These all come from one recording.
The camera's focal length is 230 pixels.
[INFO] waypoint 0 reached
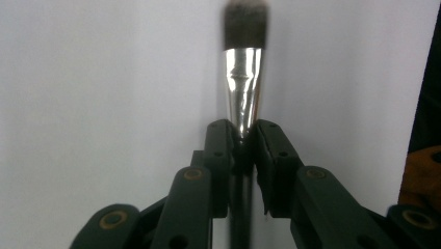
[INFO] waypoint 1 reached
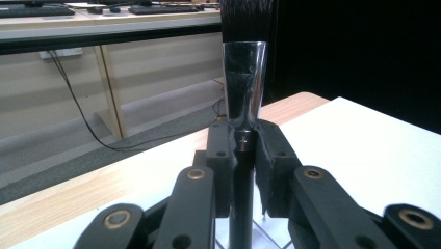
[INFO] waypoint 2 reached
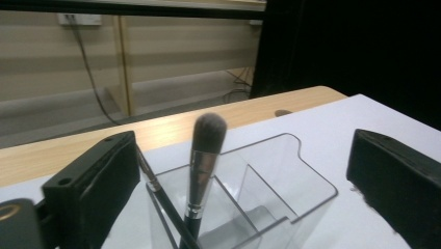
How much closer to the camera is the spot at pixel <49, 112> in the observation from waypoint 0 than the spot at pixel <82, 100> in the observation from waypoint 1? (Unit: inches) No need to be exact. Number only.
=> 44
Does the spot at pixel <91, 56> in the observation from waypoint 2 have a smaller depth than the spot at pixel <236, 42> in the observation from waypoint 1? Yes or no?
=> No.
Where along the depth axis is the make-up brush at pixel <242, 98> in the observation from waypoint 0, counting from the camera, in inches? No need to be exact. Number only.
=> 3
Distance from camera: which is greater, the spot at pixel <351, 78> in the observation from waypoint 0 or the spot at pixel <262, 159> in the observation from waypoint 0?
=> spot at pixel <351, 78> in the observation from waypoint 0
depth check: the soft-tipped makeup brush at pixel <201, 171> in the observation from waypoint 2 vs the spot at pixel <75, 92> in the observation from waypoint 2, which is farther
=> spot at pixel <75, 92> in the observation from waypoint 2
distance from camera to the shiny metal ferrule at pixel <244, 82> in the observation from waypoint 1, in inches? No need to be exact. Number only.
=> 3
